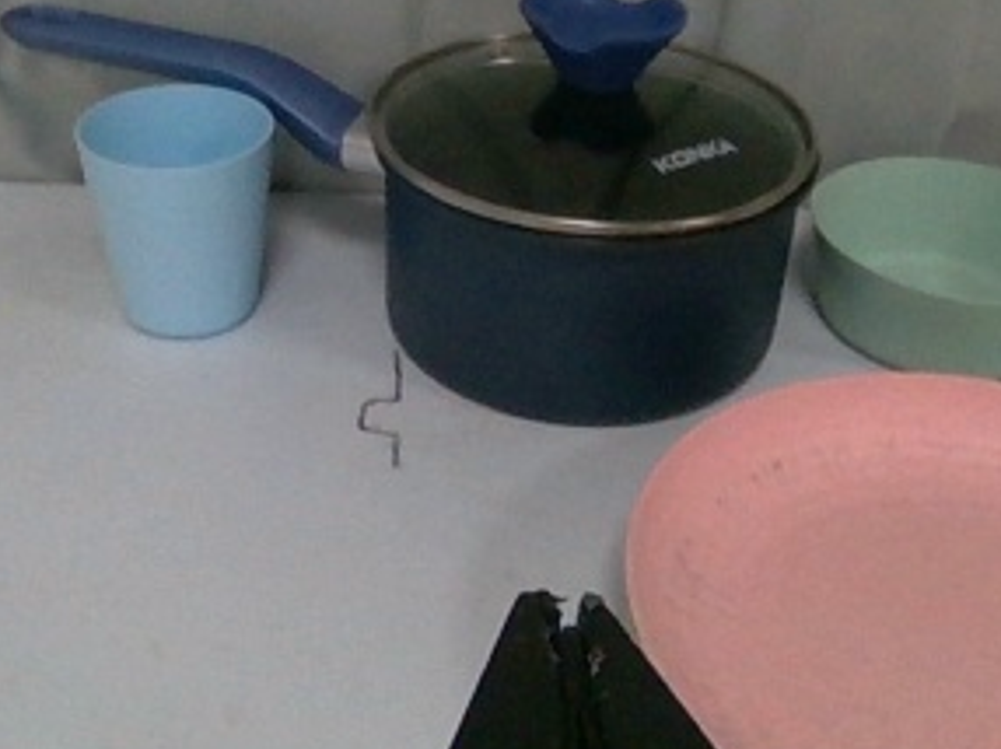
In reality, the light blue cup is 63 millimetres wide.
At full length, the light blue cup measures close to 102 millimetres.
